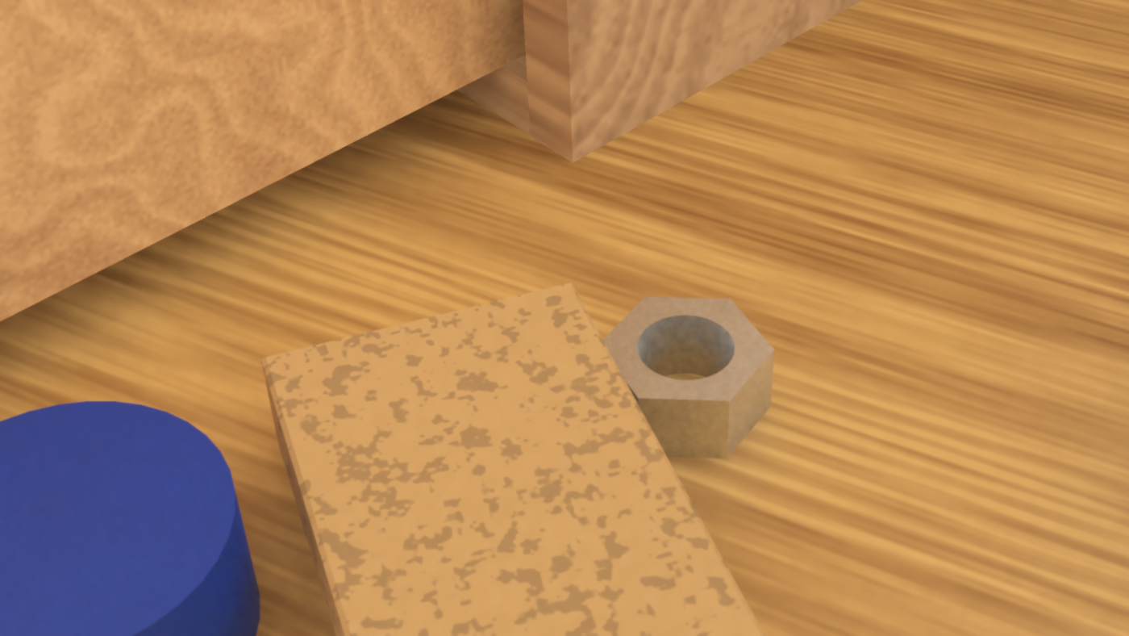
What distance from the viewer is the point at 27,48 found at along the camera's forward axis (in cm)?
26.8

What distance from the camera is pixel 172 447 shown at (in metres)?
0.250

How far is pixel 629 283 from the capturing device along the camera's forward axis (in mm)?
313

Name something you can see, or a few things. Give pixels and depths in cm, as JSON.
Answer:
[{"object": "nut", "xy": [697, 350], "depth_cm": 29.0}]

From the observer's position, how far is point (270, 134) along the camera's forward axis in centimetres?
31.3

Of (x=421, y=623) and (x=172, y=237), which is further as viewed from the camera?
(x=172, y=237)

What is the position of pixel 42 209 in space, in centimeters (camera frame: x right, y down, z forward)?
(-9.0, -1.9, 28.5)

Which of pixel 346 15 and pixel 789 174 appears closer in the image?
pixel 346 15

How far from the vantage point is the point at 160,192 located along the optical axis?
301 mm

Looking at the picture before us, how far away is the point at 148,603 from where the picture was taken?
227mm

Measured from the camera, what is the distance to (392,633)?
226 mm

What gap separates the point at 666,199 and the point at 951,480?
0.090 meters

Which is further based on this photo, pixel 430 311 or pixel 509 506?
pixel 430 311

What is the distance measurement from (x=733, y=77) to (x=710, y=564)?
160 millimetres

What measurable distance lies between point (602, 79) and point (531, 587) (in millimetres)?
138

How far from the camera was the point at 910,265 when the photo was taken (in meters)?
0.315

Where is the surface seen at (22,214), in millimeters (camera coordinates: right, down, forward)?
(-93, -18, 283)

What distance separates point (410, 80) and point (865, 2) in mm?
120
